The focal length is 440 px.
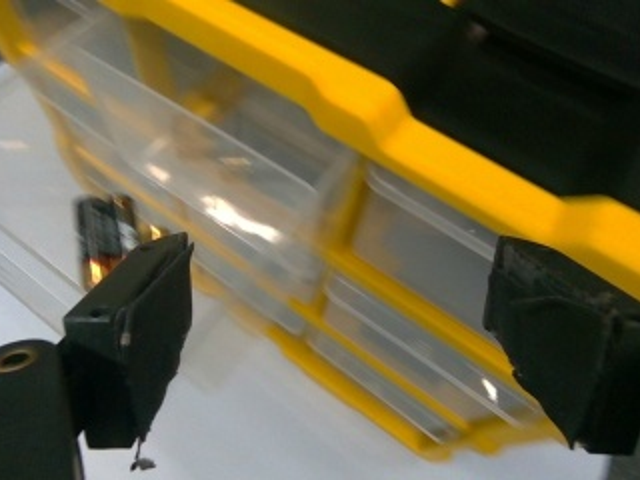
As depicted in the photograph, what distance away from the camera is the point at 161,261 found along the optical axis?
8.2 cm

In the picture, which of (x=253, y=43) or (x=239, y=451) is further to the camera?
(x=239, y=451)

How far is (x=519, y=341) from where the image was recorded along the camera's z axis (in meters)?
0.09

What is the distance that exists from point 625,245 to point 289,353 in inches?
11.78

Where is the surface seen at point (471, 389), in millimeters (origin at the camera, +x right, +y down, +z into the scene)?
(81, 80, 239)

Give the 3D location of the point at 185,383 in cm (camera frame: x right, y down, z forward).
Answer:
(-12.1, 12.8, 38.1)

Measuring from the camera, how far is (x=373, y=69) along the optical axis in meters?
0.14

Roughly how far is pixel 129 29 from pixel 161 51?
0.03m

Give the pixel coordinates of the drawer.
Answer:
[123,181]

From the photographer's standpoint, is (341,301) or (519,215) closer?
(519,215)

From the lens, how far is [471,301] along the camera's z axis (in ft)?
0.61

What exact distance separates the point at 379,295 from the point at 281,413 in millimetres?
214

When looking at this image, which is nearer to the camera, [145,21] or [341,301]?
[145,21]

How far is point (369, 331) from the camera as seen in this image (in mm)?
265

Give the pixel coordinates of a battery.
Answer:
(109, 247)

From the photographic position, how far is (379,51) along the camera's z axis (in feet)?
0.46

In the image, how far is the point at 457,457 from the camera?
37.8 cm

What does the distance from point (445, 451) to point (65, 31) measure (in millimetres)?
377

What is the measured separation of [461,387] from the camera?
24.1 centimetres
